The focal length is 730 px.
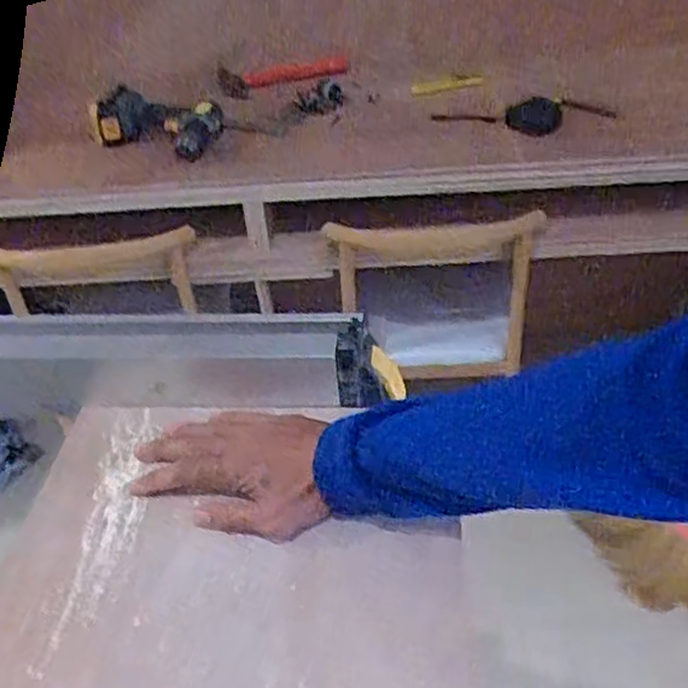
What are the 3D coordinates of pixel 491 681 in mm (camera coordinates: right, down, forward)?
(263, 599, 1292)

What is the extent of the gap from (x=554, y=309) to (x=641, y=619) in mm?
610

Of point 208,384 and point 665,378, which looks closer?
point 665,378

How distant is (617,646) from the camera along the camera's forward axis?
4.469 feet

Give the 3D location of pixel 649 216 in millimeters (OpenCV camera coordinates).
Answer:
(514, -214, 1223)

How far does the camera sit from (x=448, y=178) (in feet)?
3.907

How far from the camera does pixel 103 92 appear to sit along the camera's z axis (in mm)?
1201

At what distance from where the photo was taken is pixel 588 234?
1.279 m

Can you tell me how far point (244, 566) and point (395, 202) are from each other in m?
0.827

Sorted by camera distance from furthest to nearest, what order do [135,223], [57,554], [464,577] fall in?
[464,577]
[135,223]
[57,554]

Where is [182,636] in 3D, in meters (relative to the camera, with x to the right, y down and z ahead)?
(-0.111, 0.201, 0.500)

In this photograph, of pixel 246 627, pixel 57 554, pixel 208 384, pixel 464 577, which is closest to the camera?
pixel 246 627

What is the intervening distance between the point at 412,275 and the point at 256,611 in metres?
0.885

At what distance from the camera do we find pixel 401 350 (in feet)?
4.863

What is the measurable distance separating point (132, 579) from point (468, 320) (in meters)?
1.011

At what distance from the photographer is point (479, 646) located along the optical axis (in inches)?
51.98

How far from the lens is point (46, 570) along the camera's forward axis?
0.541m

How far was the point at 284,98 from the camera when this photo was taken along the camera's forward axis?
1.326 m

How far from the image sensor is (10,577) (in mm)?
541

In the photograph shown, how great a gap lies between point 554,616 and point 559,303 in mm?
604

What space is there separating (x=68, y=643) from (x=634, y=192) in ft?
3.736

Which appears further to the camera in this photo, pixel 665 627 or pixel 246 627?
pixel 665 627

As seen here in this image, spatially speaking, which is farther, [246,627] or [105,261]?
[105,261]
